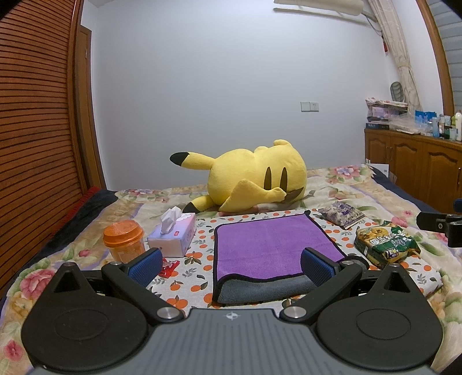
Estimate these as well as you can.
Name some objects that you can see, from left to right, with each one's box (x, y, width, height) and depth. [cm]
plastic jar with orange lid: [103, 220, 42, 43]; 34.3 cm
tissue box: [147, 213, 49, 45]; 48.9 cm
red candy wrapper: [158, 258, 22, 20]; 45.1 cm
yellow plush toy: [170, 140, 137, 73]; 69.5 cm
purple towel: [213, 211, 132, 92]; 49.6 cm
white wall switch: [300, 102, 11, 10]; 169.8 cm
white wall switch: [310, 102, 9, 10]; 169.7 cm
green snack bag: [355, 221, 65, 48]; 38.2 cm
tissue box: [372, 107, 27, 12]; 148.2 cm

